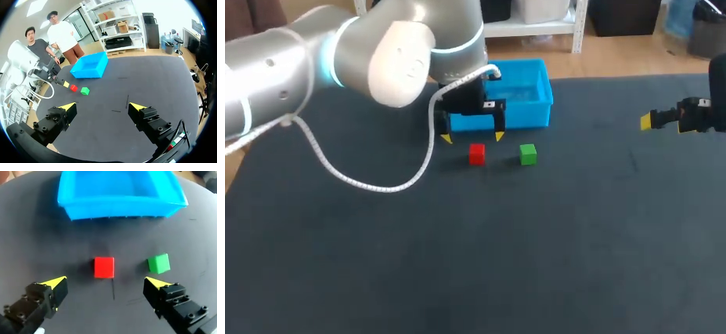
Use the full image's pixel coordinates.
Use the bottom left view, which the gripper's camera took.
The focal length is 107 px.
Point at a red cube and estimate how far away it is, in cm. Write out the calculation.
Pixel: (104, 267)
Opposite edges: (103, 256), (103, 278)
Size in pixels = 278 − 256 = 22 px
Physical size ≈ 3.3 cm
Distance from the camera = focal length × physical size / size in pixels = 107 × 3.3 / 22 = 16.0 cm
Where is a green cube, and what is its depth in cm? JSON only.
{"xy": [159, 263], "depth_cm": 16.2}
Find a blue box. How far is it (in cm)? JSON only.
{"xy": [75, 207], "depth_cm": 15.0}
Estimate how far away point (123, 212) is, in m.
0.184
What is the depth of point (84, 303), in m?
0.164
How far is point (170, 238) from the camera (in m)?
0.206
